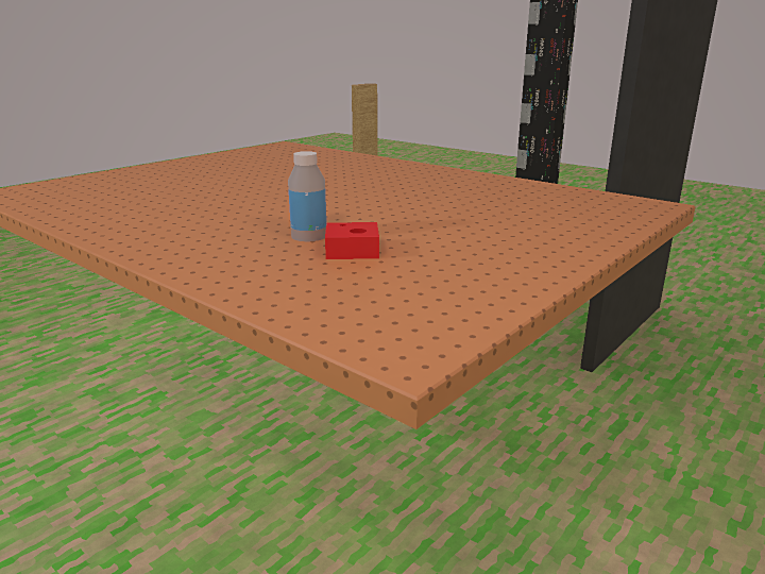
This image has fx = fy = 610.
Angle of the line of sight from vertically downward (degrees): 67 deg
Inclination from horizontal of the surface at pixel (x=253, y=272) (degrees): 0 deg
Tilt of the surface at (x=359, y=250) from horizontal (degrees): 90 deg
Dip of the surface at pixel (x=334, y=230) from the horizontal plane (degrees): 0 deg
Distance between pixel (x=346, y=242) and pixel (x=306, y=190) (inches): 4 inches
